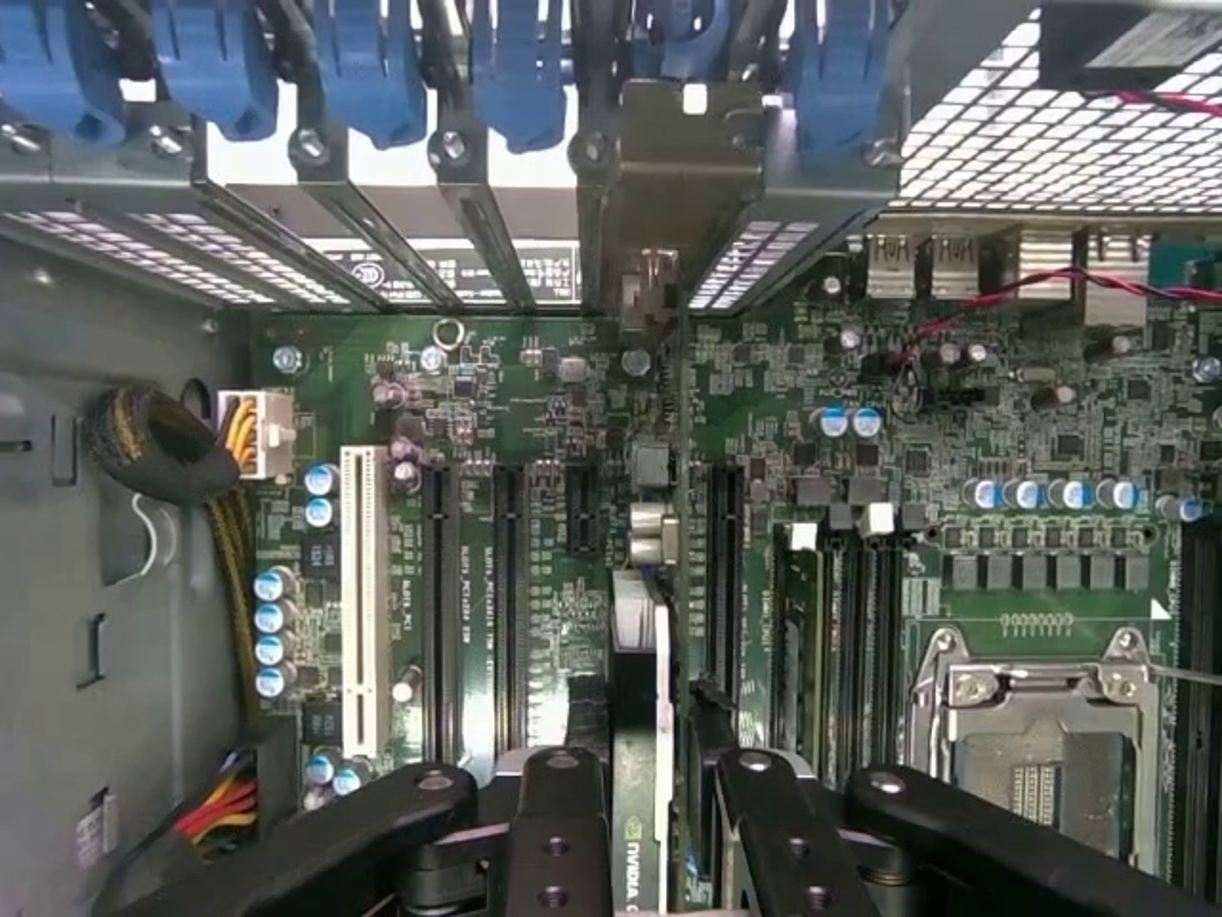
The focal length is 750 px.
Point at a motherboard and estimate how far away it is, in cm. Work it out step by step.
Location: (898, 511)
Edges: (258, 501), (1183, 573)
Size in pixels = sqrt((1183 - 258)^2 + (573 - 501)^2) = 928 px
True size ≈ 27.5 cm
Distance = focal length * true size / size in pixels = 750 * 27.5 / 928 = 22.2 cm
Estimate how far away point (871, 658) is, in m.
0.221
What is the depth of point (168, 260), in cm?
15.3
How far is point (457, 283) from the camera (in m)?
0.182
